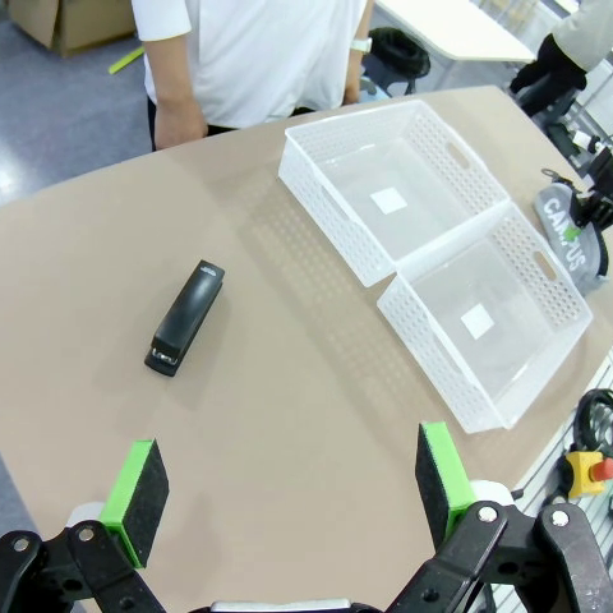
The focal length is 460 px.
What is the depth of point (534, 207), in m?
0.73
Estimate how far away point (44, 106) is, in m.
1.75
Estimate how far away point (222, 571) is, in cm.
37.5
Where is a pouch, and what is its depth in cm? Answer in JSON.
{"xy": [563, 226], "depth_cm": 66.2}
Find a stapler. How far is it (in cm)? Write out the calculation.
Location: (187, 318)
Edges: (155, 371), (212, 264)
Apparent size = sqrt((212 - 155)^2 + (371 - 264)^2) = 121 px
True size: about 12.0 cm
Distance = focal length * true size / apparent size = 460 * 12.0 / 121 = 45.6 cm
